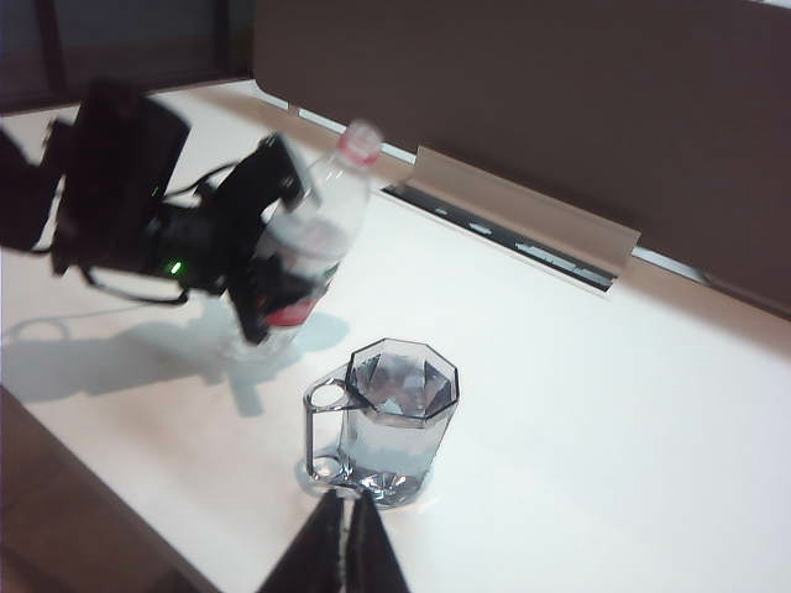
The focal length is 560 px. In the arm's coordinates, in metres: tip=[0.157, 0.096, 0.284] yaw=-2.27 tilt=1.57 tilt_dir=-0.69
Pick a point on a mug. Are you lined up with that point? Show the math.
Mug: at (389, 420)
Spot straight below the gripper: below the image
Offset right in the image ≈ 0.030 m
Offset up in the image ≈ 0.205 m
Image right, in the arm's axes = (cos(yaw), sin(yaw)) = (cos(-2.27), sin(-2.27)) = (-0.644, -0.765)
Image up, in the arm's axes = (-sin(yaw), cos(yaw)) = (0.765, -0.644)
Move = offset right × image right + offset up × image up = 0.030 × (-0.644, -0.765) + 0.205 × (0.765, -0.644) = (0.138, -0.155) m
Goal = tip + move = (0.157, 0.096) + (0.138, -0.155) = (0.295, -0.059) m
Distance to move = √(0.138² + (-0.155)²) = 0.208 m
Lined up (within 0.02 m)? 0.208 ≥ 0.02, so no
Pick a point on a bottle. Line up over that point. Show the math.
Bottle: at (308, 241)
Spot straight below the gripper: below the image
Offset right in the image ≈ -0.047 m
Offset up in the image ≈ 0.313 m
Image right, in the arm's axes = (cos(yaw), sin(yaw)) = (cos(-2.27), sin(-2.27)) = (-0.644, -0.765)
Image up, in the arm's axes = (-sin(yaw), cos(yaw)) = (0.765, -0.644)
Move = offset right × image right + offset up × image up = -0.047 × (-0.644, -0.765) + 0.313 × (0.765, -0.644) = (0.270, -0.166) m
Goal = tip + move = (0.157, 0.096) + (0.270, -0.166) = (0.427, -0.070) m
Distance to move = √(0.270² + (-0.166)²) = 0.317 m
Lined up already (within 0.02 m)? 0.317 ≥ 0.02, so no
